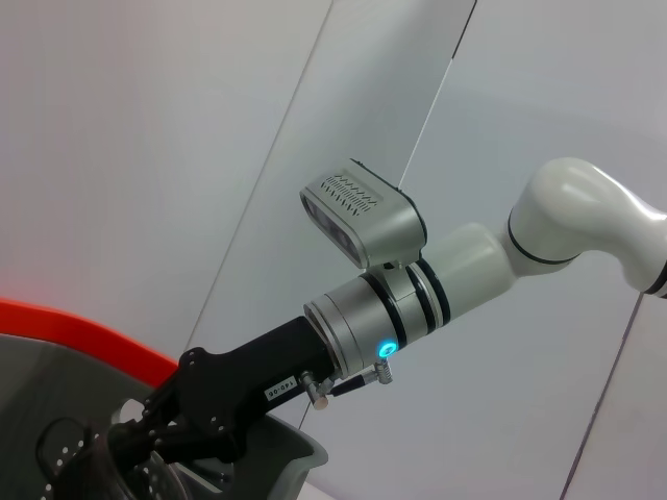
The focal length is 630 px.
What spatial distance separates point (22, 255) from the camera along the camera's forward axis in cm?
47.0

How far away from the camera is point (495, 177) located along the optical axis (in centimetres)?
93.5

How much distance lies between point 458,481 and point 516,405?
0.449ft

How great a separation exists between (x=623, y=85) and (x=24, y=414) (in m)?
0.837

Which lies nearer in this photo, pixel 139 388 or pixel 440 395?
pixel 139 388

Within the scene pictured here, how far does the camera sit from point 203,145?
0.597 metres

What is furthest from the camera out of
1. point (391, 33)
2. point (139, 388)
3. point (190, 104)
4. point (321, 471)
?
point (321, 471)

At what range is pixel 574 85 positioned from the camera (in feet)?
2.984

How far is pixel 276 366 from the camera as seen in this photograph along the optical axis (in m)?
0.427

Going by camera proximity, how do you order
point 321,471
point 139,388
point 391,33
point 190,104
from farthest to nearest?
point 321,471 > point 391,33 > point 190,104 > point 139,388

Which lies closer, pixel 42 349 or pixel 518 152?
pixel 42 349

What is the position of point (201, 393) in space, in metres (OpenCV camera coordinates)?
(-0.082, 0.092, 0.420)

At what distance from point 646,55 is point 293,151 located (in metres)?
0.527

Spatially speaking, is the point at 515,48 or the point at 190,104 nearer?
the point at 190,104

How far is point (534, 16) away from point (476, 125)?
0.570ft

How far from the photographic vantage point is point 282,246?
780mm

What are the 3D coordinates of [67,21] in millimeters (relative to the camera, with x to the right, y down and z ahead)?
(-177, -160, 439)

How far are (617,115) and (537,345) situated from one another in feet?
1.112

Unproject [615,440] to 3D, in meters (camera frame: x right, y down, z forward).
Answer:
(0.379, 0.245, 0.841)

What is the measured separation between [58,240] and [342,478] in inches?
24.81

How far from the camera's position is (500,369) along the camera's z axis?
902mm

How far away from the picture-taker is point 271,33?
626mm

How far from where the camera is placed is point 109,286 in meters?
0.557
